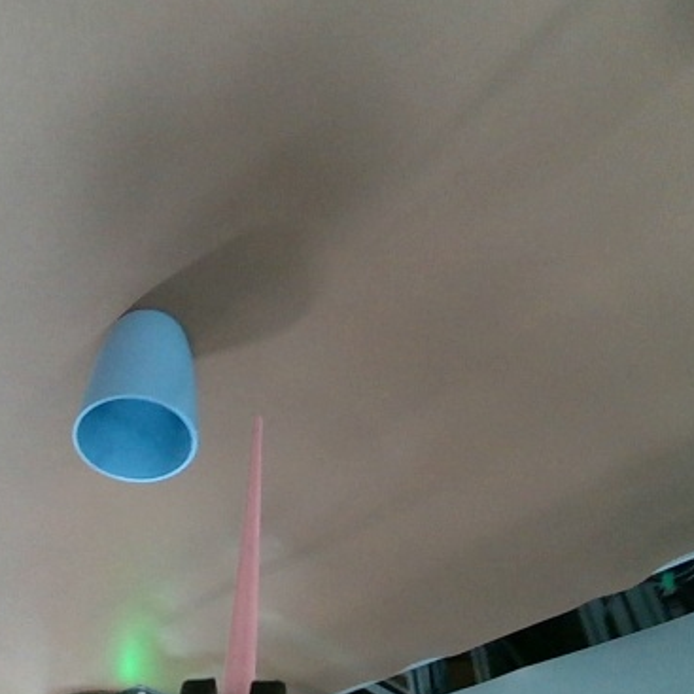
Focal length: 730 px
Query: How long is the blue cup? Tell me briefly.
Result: About 11.8 centimeters, I think.
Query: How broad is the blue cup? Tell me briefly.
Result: Roughly 6.8 centimeters.
